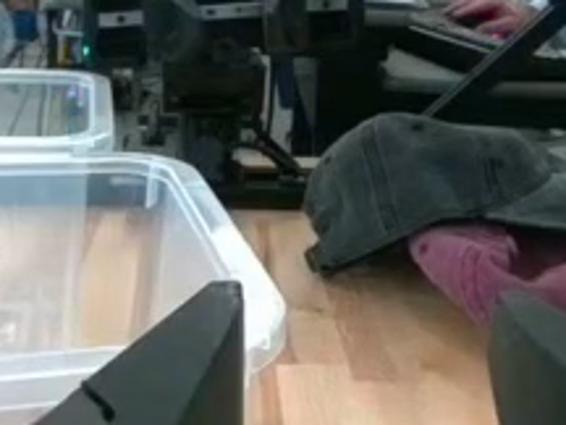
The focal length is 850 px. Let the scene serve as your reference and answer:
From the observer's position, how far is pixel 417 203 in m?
0.518

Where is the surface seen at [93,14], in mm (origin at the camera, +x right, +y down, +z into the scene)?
(-128, -134, 569)

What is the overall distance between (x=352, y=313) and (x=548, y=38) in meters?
0.335

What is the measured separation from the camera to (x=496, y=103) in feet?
2.599

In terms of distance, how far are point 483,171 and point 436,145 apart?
0.033 meters

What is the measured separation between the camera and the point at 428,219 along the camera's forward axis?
51.6 centimetres

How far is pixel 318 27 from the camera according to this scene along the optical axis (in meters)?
0.583

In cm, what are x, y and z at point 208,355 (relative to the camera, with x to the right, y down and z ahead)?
(-0.7, 1.4, 8.4)

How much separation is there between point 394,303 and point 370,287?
24 millimetres

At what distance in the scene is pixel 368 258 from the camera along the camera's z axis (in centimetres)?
55.1

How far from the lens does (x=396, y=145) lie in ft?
1.731

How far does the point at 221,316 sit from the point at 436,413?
0.357m

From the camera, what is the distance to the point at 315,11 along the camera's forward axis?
580mm

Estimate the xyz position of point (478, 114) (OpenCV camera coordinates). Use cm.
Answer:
(18.4, -9.3, 79.2)

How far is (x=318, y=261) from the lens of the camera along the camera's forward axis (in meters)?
0.569

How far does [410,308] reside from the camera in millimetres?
531
